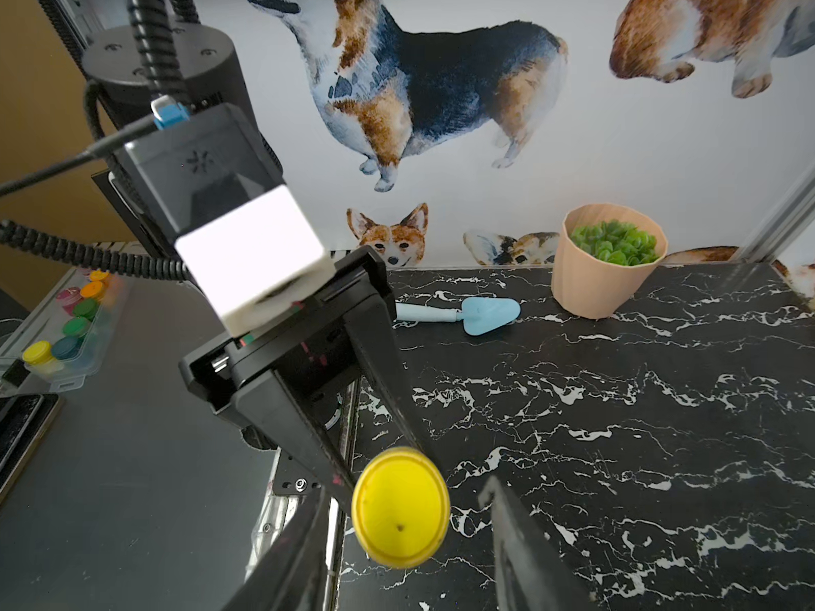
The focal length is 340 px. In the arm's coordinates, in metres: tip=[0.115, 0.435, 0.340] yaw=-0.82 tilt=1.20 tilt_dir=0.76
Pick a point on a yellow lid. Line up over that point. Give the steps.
Yellow lid: at (399, 512)
Where the gripper would land: (414, 524)
Gap right in the image ≈ -0.004 m
Gap up in the image ≈ 0.003 m
Image right, in the arm's axes = (cos(yaw), sin(yaw)) = (cos(-0.82), sin(-0.82)) = (0.682, -0.731)
Image up, in the arm's axes = (-sin(yaw), cos(yaw)) = (0.731, 0.682)
Move = gap right × image right + gap up × image up = -0.004 × (0.682, -0.731) + 0.003 × (0.731, 0.682) = (-0.001, 0.005) m
Target = tip + move = (0.115, 0.435) + (-0.001, 0.005) = (0.114, 0.440) m
Length of the move = √((-0.001)² + 0.005²) = 0.005 m
Lined up already (within 0.02 m)? 0.005 < 0.02, so yes
